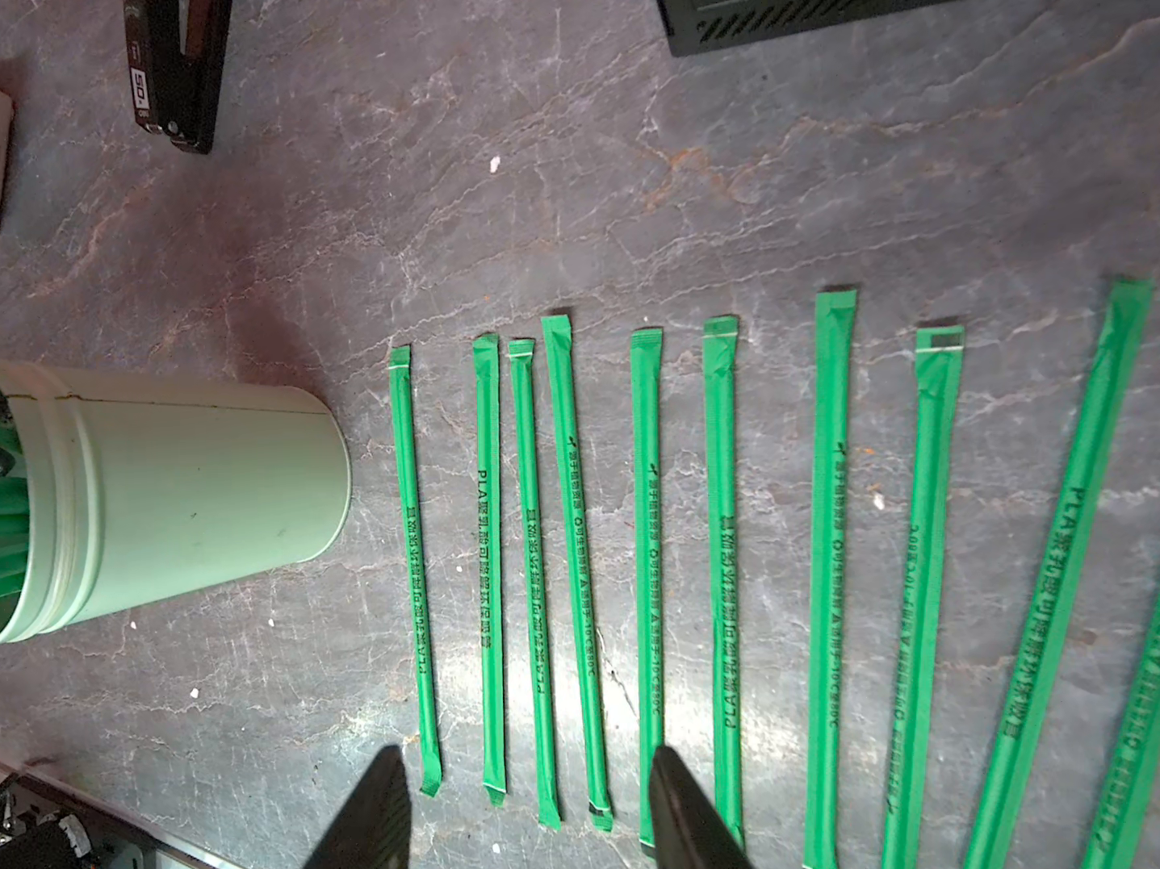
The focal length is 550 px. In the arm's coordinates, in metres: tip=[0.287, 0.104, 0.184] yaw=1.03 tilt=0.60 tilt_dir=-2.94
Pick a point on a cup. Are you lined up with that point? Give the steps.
Cup: pixel (203, 495)
Where the gripper would land, going straight down: (692, 580)
Gap right in the picture ≈ -0.201 m
Gap up in the picture ≈ 0.036 m
Picture right, in the arm's axes = (cos(yaw), sin(yaw)) = (cos(1.03), sin(1.03)) = (0.515, 0.857)
Picture up, in the arm's axes = (-sin(yaw), cos(yaw)) = (-0.857, 0.515)
Move = gap right * picture right + gap up * picture up = -0.201 * (0.515, 0.857) + 0.036 * (-0.857, 0.515) = (-0.134, -0.154) m
New position = tip + move = (0.287, 0.104) + (-0.134, -0.154) = (0.153, -0.050) m
Distance to move = sqrt((-0.134)^2 + (-0.154)^2) = 0.204 m
Lined up (within 0.02 m)? 0.204 >= 0.02, so no
